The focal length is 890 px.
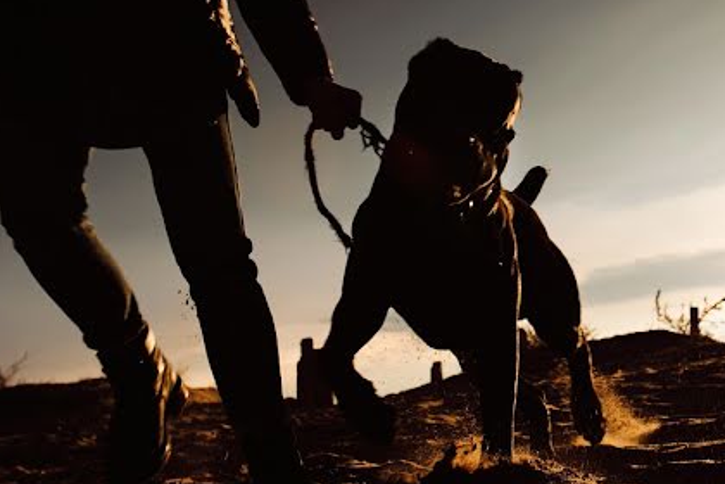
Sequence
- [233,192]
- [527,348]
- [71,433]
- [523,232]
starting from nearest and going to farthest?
[233,192]
[523,232]
[71,433]
[527,348]

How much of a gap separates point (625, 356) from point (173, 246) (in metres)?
8.93

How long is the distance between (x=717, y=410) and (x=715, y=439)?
1.16m

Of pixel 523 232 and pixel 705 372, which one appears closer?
pixel 523 232

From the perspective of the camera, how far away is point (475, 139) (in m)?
3.06

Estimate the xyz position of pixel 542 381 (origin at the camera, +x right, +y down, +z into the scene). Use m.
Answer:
(1.72, 1.31, 8.46)

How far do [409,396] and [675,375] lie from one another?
3036 millimetres

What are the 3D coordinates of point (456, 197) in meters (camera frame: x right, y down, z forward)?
(0.32, -0.15, 3.05)

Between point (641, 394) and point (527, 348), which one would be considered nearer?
point (641, 394)

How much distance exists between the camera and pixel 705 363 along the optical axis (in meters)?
8.09

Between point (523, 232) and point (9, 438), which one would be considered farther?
point (9, 438)

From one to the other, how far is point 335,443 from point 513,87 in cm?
302

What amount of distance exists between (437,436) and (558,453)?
1.37m

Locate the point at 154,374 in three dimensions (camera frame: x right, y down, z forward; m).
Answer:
(-0.55, 0.35, 2.61)

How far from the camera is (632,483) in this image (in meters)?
2.97

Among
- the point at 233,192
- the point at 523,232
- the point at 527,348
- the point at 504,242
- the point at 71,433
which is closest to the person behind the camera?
the point at 233,192

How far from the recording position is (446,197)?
303cm

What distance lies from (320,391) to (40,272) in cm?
750

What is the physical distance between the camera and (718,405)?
5.14 m

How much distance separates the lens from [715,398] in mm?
5434

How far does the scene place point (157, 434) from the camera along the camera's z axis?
2.56 meters

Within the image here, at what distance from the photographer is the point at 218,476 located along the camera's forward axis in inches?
173

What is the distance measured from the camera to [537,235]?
4.29 metres
